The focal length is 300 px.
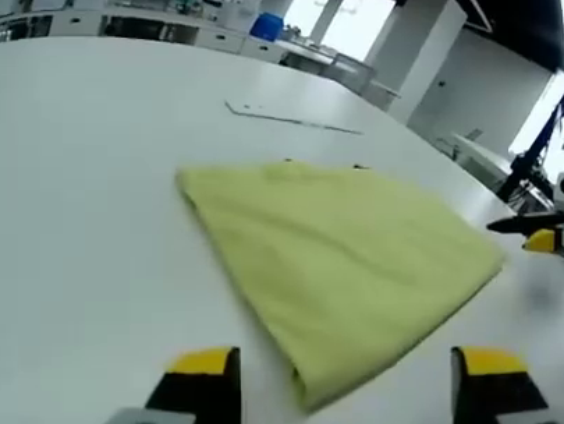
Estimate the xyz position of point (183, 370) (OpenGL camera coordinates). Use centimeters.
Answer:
(-3.9, -5.6, -9.2)

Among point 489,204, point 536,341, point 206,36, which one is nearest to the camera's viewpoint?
point 536,341

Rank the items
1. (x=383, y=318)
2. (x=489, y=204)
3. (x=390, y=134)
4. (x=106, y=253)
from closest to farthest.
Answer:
(x=106, y=253) < (x=383, y=318) < (x=489, y=204) < (x=390, y=134)

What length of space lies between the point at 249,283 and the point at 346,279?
74 mm

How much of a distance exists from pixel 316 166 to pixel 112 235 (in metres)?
0.24

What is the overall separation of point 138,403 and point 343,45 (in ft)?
21.63

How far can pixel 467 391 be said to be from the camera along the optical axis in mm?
70

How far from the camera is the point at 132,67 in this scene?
46.4cm

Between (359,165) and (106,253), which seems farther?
(359,165)

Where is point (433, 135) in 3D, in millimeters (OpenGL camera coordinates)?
(2704, 1436, -4709)

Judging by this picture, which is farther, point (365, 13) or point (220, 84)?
point (365, 13)

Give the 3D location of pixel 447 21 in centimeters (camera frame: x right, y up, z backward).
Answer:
(237.1, 305.8, -332.2)

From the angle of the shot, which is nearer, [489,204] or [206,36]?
[489,204]

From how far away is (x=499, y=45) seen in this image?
348.8 centimetres

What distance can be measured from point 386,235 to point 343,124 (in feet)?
1.25

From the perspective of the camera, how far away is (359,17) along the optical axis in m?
5.13

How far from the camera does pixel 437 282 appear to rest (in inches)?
9.51

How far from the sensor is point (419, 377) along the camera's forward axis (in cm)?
15.2

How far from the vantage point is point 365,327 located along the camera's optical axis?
0.574 ft

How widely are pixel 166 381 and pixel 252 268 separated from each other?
107mm

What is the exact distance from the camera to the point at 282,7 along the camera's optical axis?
257.24 inches

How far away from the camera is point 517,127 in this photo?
3.49 m

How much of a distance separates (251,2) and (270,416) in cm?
269.3
